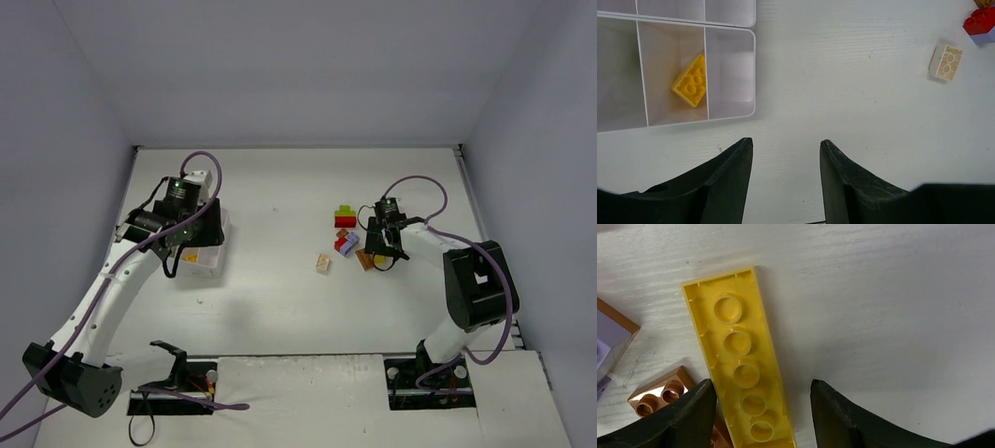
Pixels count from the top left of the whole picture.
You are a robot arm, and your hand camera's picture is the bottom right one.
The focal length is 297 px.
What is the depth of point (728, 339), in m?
0.131
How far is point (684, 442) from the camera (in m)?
0.093
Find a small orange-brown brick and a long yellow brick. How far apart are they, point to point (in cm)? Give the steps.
Small orange-brown brick: at (667, 393), depth ≈ 14.3 cm
Long yellow brick: at (740, 362), depth ≈ 13.2 cm
Offset in the image plane ≈ 3.9 cm
Depth offset = 14.3 - 13.2 = 1.1 cm
Straight-line distance = sqrt(offset in the image plane^2 + depth offset^2) = sqrt(3.9^2 + 1.1^2) = 4.1 cm
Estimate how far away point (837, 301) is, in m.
0.134
